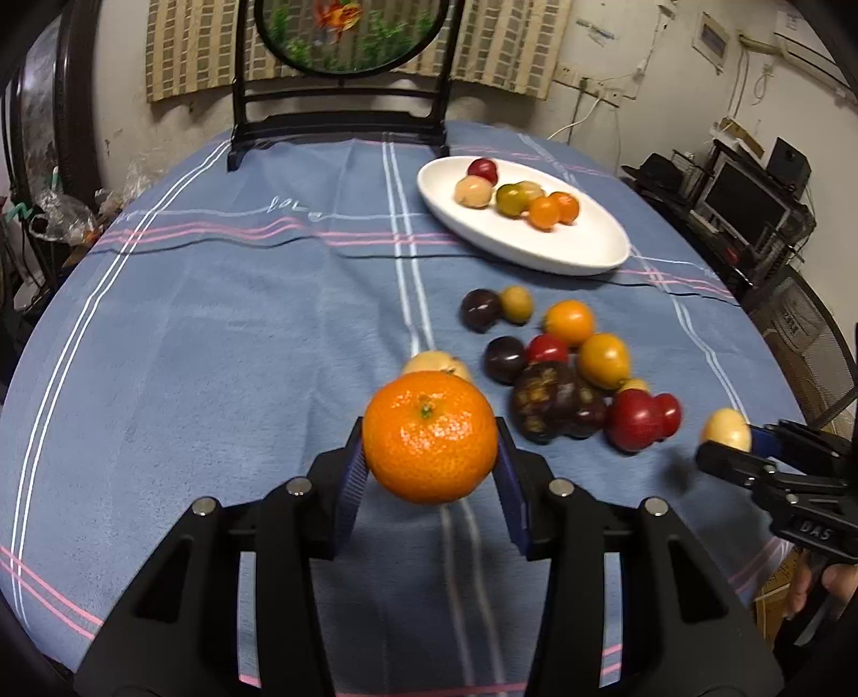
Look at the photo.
Question: Check whether the width of the small orange at (430, 431) is under 9cm. Answer yes or no.
Answer: Yes

Question: Guess how far the black stand at (281, 126) is from the lens. [cm] Digits only.
Answer: 42.2

